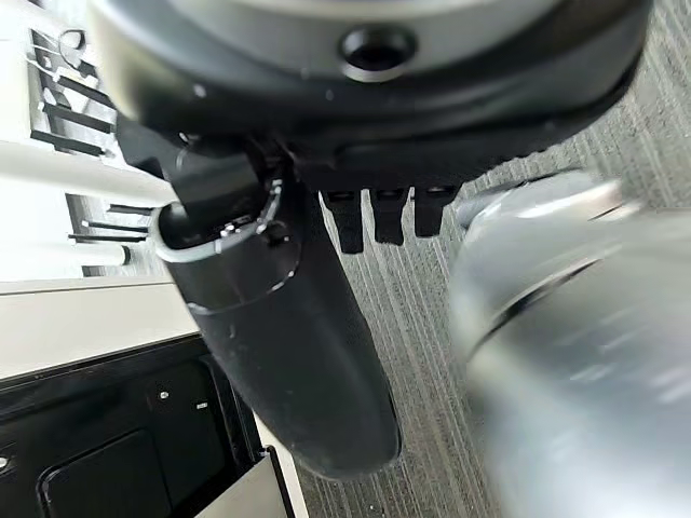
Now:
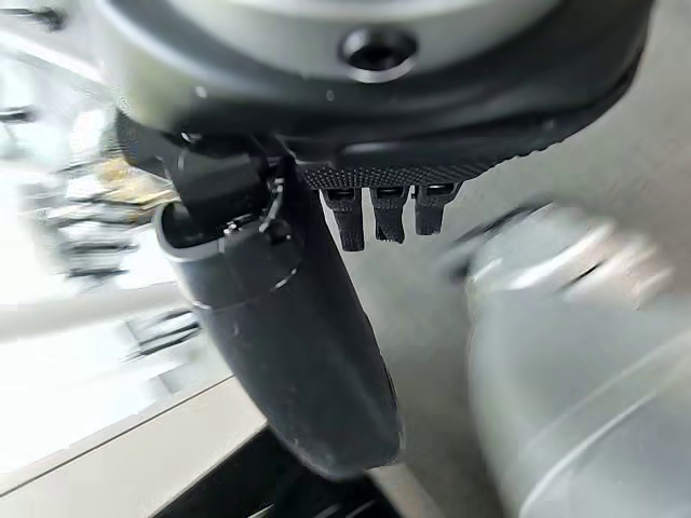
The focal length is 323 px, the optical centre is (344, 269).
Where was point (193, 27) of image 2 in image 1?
on the gripper
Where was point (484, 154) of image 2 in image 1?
on the gripper
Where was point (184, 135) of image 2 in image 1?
on the gripper
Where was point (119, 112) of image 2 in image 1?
on the gripper
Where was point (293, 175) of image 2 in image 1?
on the gripper
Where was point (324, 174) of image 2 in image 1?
on the gripper
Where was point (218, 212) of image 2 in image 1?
on the gripper
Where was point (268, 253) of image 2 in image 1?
on the gripper
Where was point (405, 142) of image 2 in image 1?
on the gripper
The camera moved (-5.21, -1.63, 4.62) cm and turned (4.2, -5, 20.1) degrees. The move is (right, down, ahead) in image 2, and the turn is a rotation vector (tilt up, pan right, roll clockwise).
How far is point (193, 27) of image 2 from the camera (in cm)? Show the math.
Same point in image 1: it moves with the camera, so can't triangulate
Depth ≈ 4.6 cm
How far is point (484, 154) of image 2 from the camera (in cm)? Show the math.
Same point in image 1: it moves with the camera, so can't triangulate
Depth ≈ 6.5 cm
